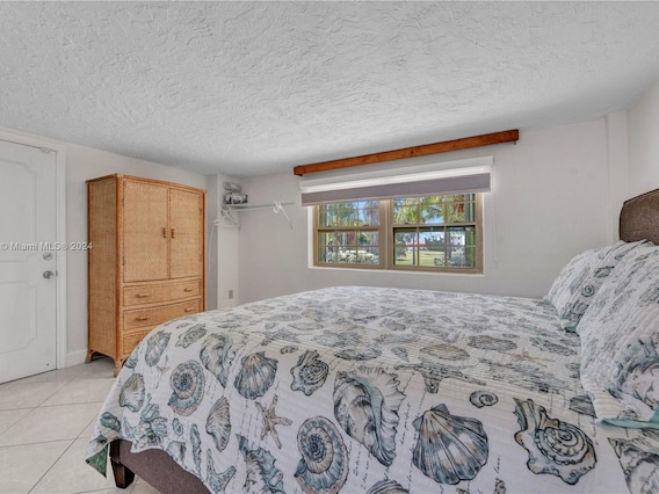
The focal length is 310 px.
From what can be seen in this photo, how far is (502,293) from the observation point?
9.44 ft

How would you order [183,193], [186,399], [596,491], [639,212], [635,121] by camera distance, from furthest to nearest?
[183,193], [635,121], [639,212], [186,399], [596,491]

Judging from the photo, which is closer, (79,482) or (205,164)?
(79,482)

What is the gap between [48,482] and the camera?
1400 millimetres

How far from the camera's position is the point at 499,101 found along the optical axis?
218cm

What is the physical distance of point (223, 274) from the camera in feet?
13.8

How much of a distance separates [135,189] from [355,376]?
9.20ft

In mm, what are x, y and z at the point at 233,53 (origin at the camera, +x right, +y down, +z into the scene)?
(-491, -982, 1551)

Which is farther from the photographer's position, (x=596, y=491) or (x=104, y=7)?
(x=104, y=7)

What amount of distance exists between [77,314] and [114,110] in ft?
6.64

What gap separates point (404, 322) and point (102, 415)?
1.44m

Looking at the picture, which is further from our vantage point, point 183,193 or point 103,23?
point 183,193

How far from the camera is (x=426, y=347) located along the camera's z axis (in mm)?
1181

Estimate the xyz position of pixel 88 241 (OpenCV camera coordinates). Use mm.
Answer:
(-2401, -51, 2963)

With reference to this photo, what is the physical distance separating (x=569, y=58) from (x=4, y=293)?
4270 mm

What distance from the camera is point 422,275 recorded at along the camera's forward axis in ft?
10.5

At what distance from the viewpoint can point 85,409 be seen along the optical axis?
80.8 inches

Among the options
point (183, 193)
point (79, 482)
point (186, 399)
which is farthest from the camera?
point (183, 193)

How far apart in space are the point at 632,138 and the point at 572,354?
2.13 metres

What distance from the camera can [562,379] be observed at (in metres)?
0.90

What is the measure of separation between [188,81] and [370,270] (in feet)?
8.14

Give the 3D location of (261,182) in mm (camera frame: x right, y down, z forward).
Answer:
(-950, -890, 4237)

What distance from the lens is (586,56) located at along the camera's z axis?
1.67 metres
